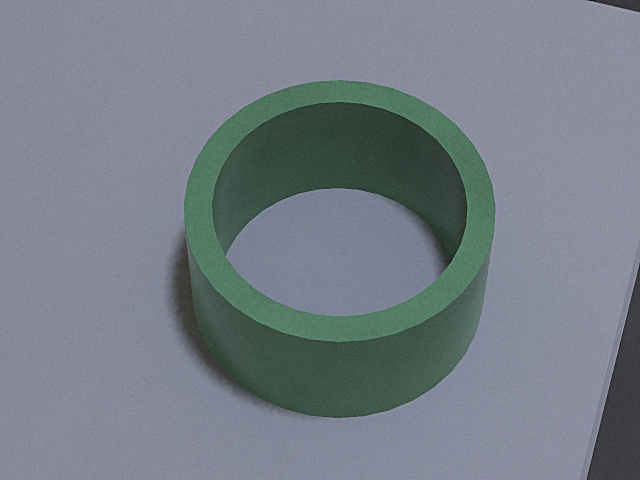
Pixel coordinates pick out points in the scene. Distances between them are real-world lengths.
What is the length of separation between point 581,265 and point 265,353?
0.380ft

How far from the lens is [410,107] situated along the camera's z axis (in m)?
0.586

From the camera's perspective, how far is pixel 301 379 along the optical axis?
565mm

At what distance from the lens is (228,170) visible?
0.582 m

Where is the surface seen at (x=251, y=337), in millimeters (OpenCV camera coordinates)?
(-20, 28, 557)

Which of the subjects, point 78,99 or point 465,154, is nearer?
point 465,154

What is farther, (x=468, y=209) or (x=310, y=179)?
(x=310, y=179)

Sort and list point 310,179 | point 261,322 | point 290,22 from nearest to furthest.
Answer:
point 261,322
point 310,179
point 290,22

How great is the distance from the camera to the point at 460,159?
22.68 inches

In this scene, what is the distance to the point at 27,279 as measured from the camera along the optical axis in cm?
60.9

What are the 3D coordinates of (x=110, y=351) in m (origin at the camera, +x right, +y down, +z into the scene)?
(-0.065, 0.035, 0.595)

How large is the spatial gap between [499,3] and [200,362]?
175 mm

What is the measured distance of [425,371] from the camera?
1.887ft

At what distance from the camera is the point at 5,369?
0.592 m

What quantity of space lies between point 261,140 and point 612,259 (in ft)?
0.396

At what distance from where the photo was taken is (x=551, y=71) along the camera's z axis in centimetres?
65.4

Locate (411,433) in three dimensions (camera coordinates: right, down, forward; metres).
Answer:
(0.028, 0.059, 0.581)

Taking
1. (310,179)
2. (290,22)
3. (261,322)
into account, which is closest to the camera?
(261,322)

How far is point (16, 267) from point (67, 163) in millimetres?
43

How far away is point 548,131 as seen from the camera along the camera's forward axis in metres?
0.640

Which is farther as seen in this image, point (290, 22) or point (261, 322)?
point (290, 22)

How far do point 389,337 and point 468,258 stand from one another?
0.035 metres
